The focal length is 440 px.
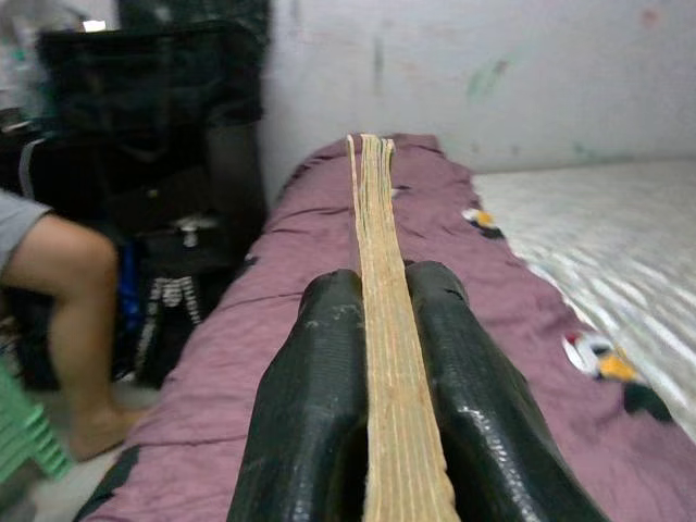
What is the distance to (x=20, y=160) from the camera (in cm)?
93.9

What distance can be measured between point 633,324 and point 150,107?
0.944m

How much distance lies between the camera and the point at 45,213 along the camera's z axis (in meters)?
0.800

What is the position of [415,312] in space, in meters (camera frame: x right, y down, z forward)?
(0.011, 0.009, 0.075)

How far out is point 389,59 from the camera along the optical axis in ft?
4.068

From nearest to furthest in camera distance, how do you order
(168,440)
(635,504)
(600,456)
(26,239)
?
(635,504)
(600,456)
(168,440)
(26,239)

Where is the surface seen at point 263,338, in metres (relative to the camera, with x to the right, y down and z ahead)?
(-0.110, 0.099, 0.563)

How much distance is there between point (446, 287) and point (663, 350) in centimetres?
52.8

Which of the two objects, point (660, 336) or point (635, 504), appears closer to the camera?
point (635, 504)

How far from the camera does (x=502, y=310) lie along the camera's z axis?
0.550 metres

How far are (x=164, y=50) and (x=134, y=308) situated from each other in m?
0.620

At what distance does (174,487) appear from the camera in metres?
0.366

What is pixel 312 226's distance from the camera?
3.016 feet

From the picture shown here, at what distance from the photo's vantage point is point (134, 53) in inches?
35.61

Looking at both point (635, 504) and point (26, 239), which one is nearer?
point (635, 504)

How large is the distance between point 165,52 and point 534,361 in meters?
0.885

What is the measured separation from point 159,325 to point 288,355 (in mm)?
1081

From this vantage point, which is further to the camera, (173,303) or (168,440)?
(173,303)

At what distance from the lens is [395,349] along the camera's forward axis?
0.067 m

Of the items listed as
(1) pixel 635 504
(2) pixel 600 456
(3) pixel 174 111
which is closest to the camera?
(1) pixel 635 504

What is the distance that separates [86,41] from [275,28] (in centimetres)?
50.1

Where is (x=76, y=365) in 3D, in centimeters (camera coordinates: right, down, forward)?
(-52.4, 20.1, 85.0)

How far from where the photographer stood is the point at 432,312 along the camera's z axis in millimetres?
72
